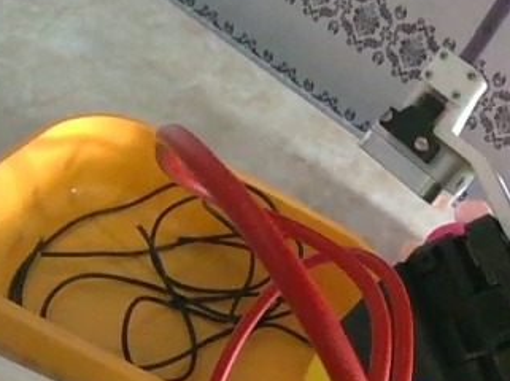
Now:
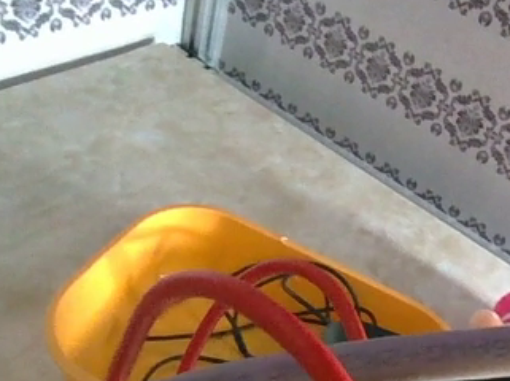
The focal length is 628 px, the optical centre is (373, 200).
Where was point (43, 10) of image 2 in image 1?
out of view
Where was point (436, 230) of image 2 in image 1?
[371, 162]
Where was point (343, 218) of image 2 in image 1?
[276, 143]
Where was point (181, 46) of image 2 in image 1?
out of view
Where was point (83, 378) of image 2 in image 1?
out of view
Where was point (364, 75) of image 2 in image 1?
out of view
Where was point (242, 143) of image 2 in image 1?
[171, 58]
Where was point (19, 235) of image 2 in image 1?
out of view
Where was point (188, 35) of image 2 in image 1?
out of view
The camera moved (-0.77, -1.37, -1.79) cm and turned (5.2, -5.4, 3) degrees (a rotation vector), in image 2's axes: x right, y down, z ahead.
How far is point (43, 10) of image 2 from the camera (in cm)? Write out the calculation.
Same point in image 1: out of view, so can't triangulate
Depth by eye ≈ 59.6 cm
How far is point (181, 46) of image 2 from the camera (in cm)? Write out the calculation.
Same point in image 1: out of view, so can't triangulate
Depth by eye ≈ 78.5 cm
